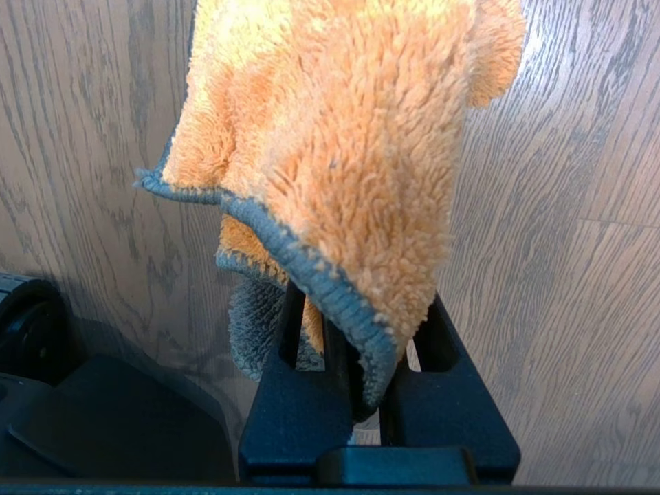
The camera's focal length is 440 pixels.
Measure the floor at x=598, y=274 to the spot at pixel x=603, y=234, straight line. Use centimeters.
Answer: 4.5 centimeters.
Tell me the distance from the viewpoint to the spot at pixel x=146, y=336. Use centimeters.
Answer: 51.4 centimeters.
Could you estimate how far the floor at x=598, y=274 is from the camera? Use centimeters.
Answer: 46.2 centimeters.
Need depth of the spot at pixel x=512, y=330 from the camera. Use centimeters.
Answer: 49.3 centimeters.
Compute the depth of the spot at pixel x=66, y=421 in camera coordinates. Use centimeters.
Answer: 37.7 centimeters.
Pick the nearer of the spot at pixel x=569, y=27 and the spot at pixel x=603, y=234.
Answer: The spot at pixel x=569, y=27.
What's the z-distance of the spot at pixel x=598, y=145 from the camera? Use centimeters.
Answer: 40.7 centimeters.
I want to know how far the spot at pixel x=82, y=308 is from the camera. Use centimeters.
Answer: 50.3 centimeters.
